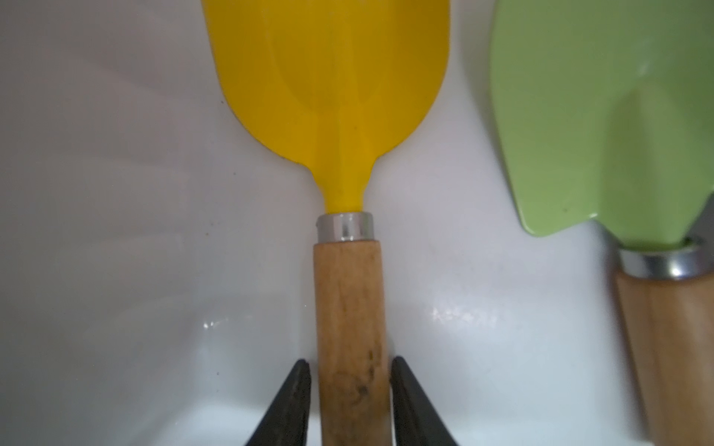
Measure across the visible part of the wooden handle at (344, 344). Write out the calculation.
Real size ~ 2.1 cm
Endpoints: (317, 346), (386, 342)
Apparent size = sqrt((386 - 317)**2 + (346 - 342)**2) = 69 px
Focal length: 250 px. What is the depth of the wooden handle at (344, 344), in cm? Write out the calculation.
Distance from the camera = focal length * real size / apparent size = 250 * 2.1 / 69 = 7.6 cm
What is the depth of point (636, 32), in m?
0.06
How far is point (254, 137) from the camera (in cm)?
8.2
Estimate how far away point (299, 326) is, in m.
0.10
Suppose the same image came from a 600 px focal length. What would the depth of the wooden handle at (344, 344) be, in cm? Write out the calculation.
Distance from the camera = focal length * real size / apparent size = 600 * 2.1 / 69 = 18.3 cm
